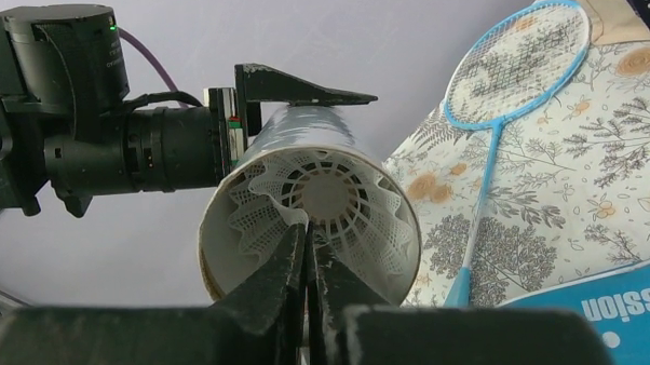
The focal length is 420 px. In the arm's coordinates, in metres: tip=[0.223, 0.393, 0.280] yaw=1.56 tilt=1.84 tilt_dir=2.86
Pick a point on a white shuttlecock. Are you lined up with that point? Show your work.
White shuttlecock: pixel (332, 194)
Where the gripper would land, going straight down: (303, 237)
Error right in the picture: about 0.015 m
Error up in the picture: about 0.011 m
Picture right, in the arm's axes = (cos(yaw), sin(yaw)) = (cos(1.56), sin(1.56)) = (0.011, 1.000)
Picture up, in the arm's axes = (-sin(yaw), cos(yaw)) = (-1.000, 0.011)
Move = error right * picture right + error up * picture up = 0.015 * (0.011, 1.000) + 0.011 * (-1.000, 0.011) = (-0.011, 0.015) m
Target = tip + move = (0.223, 0.393) + (-0.011, 0.015) = (0.212, 0.408) m
Distance to move = sqrt((-0.011)^2 + 0.015^2) = 0.019 m
Lined up (within 0.02 m)? 0.019 < 0.02, so yes
